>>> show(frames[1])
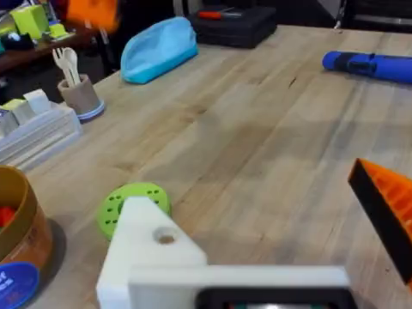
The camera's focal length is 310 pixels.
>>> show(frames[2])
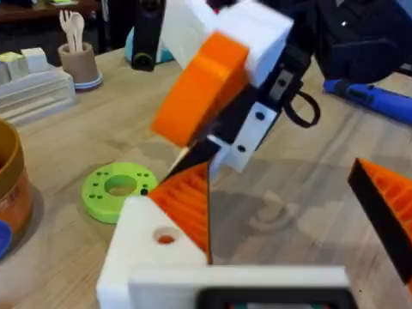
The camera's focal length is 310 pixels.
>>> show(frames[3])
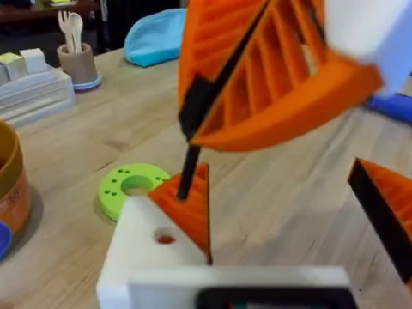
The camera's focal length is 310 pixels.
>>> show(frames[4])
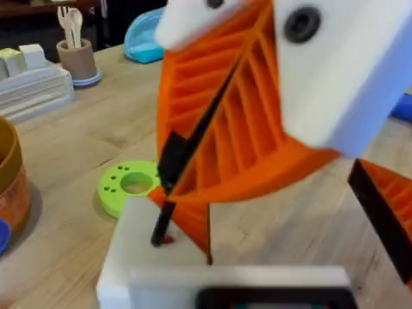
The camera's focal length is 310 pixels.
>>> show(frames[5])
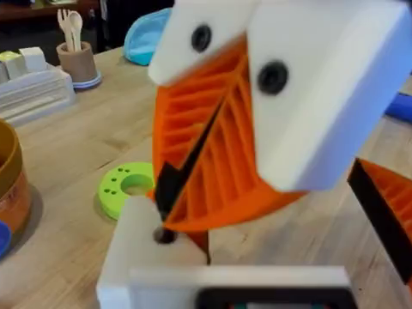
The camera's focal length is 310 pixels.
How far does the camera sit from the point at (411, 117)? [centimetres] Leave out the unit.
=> 57.5
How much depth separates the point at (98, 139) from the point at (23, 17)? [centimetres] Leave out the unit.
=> 81.1
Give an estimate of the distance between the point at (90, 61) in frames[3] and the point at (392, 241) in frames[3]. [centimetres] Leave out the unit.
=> 56.6
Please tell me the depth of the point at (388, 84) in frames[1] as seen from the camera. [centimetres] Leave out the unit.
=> 58.6
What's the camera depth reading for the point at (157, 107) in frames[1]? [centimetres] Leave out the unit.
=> 61.2
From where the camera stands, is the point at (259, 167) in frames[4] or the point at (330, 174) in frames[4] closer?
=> point at (259, 167) in frames[4]
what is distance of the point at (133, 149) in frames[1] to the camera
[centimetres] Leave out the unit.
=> 51.0
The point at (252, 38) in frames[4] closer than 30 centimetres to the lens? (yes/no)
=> Yes.
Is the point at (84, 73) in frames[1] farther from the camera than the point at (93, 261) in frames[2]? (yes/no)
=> Yes.
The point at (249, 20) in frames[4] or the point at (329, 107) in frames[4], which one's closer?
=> point at (329, 107) in frames[4]
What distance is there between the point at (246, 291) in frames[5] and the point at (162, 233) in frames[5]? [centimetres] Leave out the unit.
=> 5.8
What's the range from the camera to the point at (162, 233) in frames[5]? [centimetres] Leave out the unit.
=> 13.2
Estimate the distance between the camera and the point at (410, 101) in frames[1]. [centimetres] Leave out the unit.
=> 53.2
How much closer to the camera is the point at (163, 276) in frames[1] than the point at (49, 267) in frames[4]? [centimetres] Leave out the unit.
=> 21.4
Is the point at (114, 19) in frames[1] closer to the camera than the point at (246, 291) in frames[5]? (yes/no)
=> No.
